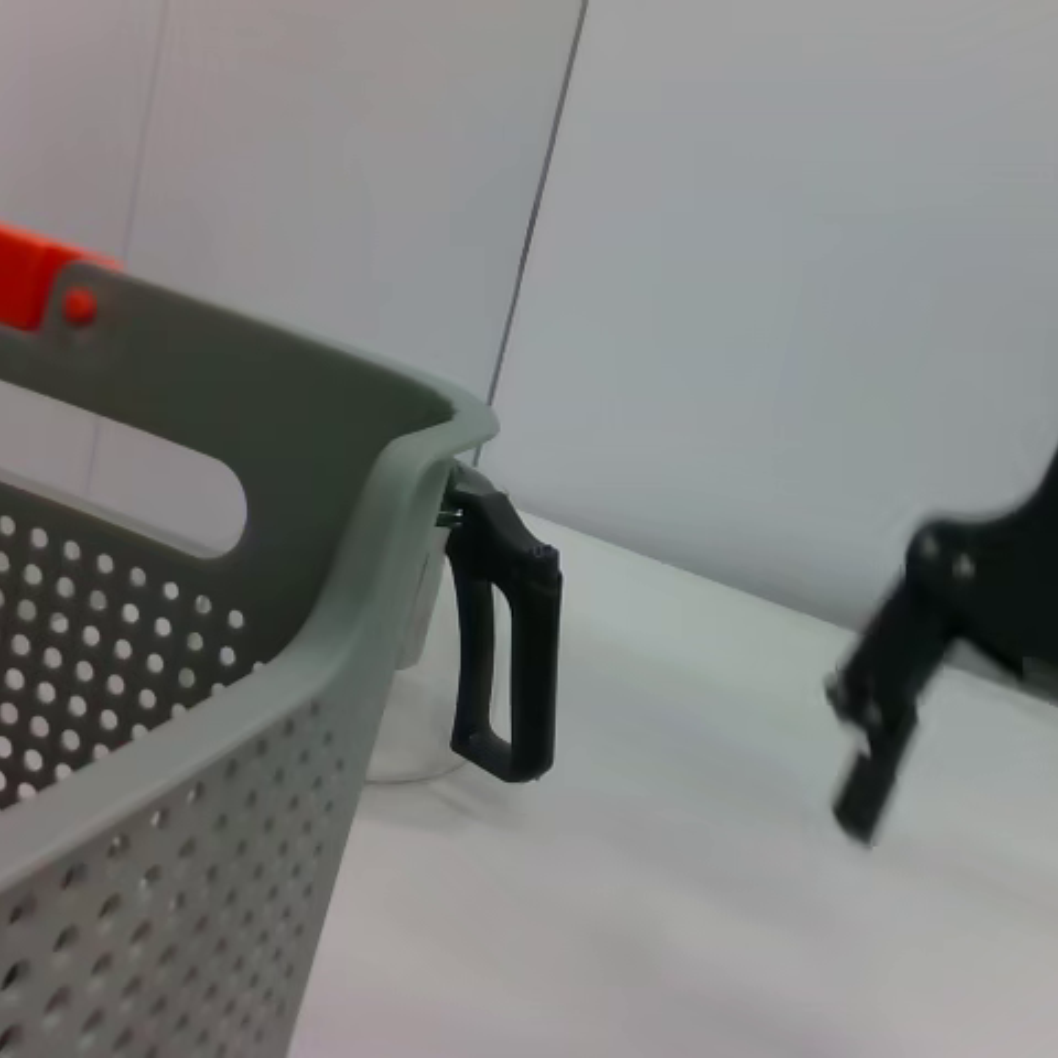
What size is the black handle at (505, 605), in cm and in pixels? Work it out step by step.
Physical span: about 10.8 cm
Endpoints: (502, 495), (510, 782)
Span in the image = sqrt((510 - 502)^2 + (782 - 495)^2) = 287 px
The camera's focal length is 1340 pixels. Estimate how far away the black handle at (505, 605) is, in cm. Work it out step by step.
Distance from the camera = focal length * physical span / span in the image = 1340 * 10.8 / 287 = 50.4 cm
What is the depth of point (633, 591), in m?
0.829
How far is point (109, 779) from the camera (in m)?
0.180
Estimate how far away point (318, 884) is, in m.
0.291
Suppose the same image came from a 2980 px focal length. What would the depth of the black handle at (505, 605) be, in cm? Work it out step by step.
Distance from the camera = focal length * physical span / span in the image = 2980 * 10.8 / 287 = 112.1 cm
